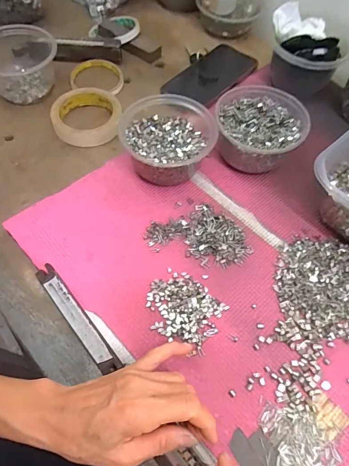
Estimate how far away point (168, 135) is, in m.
0.420
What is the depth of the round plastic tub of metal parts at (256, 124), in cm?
46.1
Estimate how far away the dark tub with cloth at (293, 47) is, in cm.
51.6
